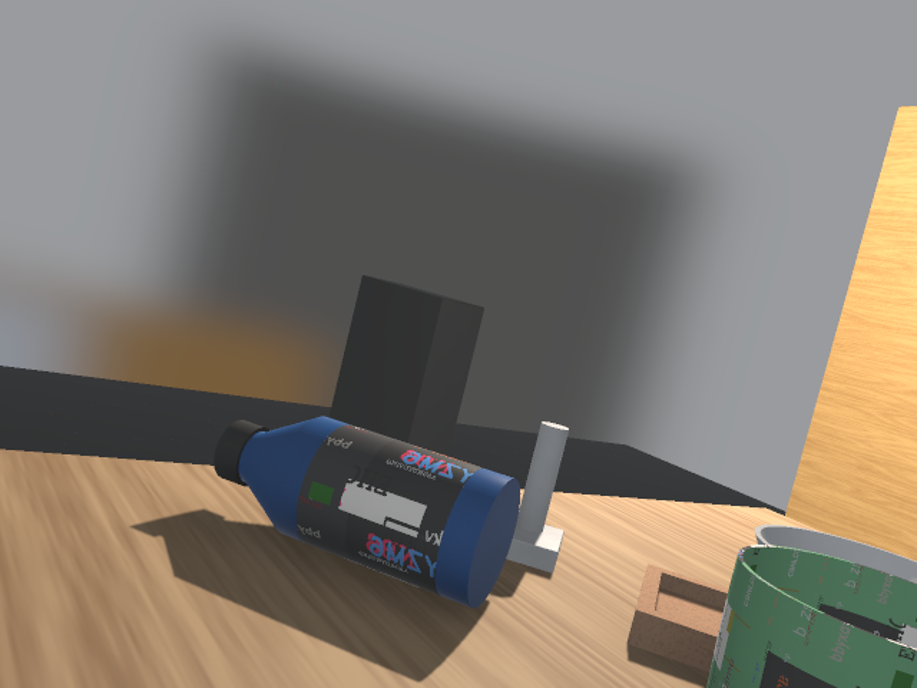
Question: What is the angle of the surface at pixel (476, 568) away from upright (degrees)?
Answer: 1

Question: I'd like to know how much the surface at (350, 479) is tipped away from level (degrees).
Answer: 64

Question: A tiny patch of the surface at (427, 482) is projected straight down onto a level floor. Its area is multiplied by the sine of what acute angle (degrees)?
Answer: 47

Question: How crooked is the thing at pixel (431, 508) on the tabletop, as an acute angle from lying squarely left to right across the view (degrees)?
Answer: 21

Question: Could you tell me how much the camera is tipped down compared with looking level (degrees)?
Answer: 4

